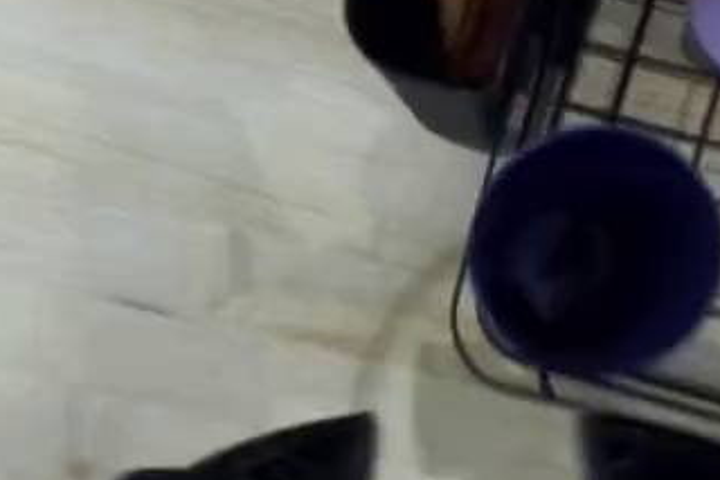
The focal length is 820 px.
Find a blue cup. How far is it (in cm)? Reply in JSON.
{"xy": [595, 240], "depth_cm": 37.4}
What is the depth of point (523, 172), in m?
0.296
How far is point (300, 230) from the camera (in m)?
0.383
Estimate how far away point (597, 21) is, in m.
0.374
